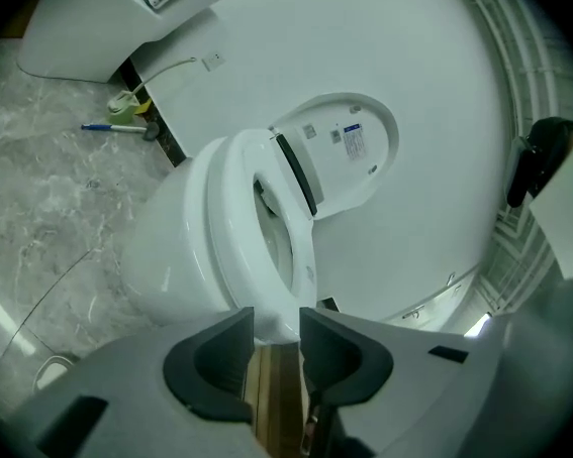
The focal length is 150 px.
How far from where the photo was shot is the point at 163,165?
1.826ft

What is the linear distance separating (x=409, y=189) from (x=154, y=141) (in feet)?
4.355

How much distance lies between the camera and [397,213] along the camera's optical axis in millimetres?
776

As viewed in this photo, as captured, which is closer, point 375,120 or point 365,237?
point 375,120

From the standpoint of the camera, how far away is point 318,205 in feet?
2.002

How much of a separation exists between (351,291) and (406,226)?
625mm

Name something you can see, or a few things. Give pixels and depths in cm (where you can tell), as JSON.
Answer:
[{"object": "lid", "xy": [350, 155], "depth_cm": 55.9}, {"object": "bowl", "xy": [173, 256]}]

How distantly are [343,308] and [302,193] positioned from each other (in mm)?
1194

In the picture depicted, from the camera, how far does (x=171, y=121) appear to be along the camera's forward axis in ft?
1.692

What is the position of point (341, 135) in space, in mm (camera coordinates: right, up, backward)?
(209, 355, -515)

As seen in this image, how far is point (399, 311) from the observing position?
1.370 metres

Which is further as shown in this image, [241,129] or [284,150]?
[241,129]

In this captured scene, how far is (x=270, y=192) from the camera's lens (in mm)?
403

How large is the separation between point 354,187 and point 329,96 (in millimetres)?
361

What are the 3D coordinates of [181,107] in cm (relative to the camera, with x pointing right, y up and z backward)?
(-46.2, 55.4, -49.0)

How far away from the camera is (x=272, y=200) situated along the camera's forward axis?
42.1 cm

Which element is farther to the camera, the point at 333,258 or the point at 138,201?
the point at 333,258

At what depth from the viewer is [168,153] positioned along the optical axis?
0.589 metres
